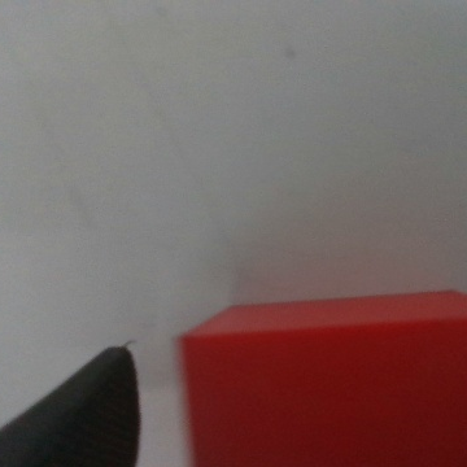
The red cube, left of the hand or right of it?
Right.
